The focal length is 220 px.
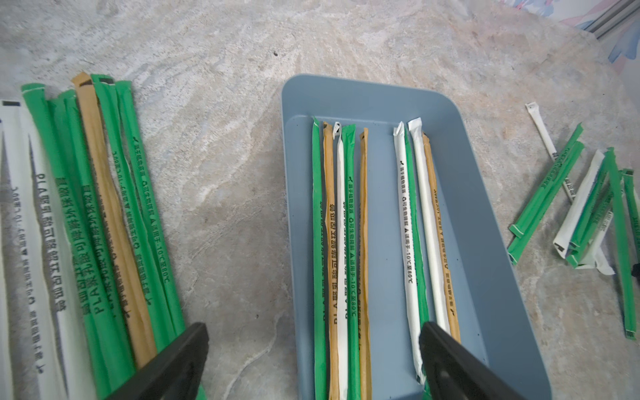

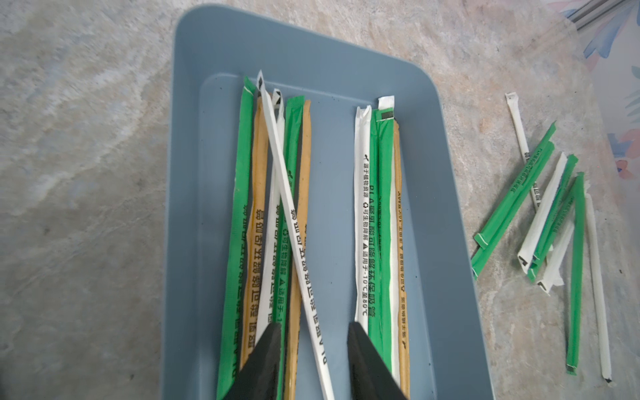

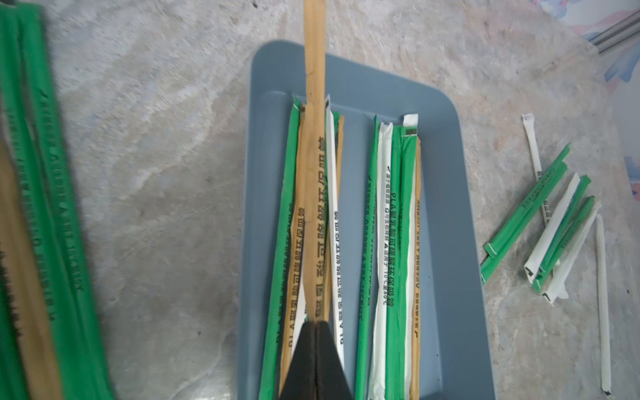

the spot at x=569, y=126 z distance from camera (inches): 14.3
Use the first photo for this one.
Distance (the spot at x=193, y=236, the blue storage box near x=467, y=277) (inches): 9.7
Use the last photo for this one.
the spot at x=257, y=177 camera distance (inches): 6.7
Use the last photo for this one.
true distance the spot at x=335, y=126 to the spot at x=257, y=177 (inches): 3.0
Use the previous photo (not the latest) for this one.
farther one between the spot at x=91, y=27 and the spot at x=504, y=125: spot at x=504, y=125
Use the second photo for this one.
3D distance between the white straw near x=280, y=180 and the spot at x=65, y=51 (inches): 5.4
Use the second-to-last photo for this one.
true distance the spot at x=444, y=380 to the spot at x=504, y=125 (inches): 11.1
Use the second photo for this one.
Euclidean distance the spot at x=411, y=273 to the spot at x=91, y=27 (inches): 10.5
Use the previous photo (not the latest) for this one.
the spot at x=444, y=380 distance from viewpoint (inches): 6.7
